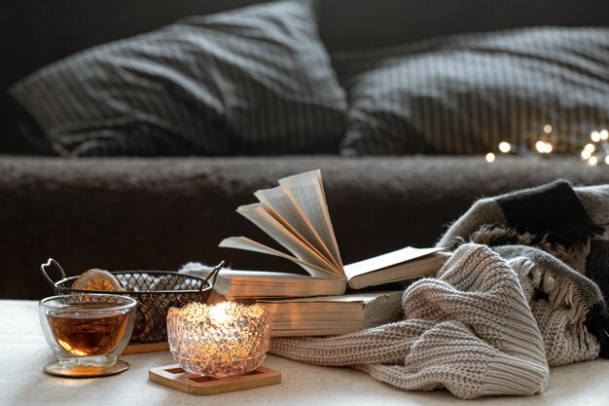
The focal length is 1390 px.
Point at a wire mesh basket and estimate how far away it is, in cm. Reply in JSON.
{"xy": [145, 294], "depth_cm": 151.6}
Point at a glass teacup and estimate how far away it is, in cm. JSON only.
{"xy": [88, 332], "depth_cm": 140.2}
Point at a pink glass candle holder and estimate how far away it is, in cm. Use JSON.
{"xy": [219, 338], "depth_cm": 138.0}
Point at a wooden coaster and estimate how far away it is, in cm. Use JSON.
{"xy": [212, 383], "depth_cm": 136.9}
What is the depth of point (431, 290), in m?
1.460
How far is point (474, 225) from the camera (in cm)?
165.6
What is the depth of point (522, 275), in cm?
149.9
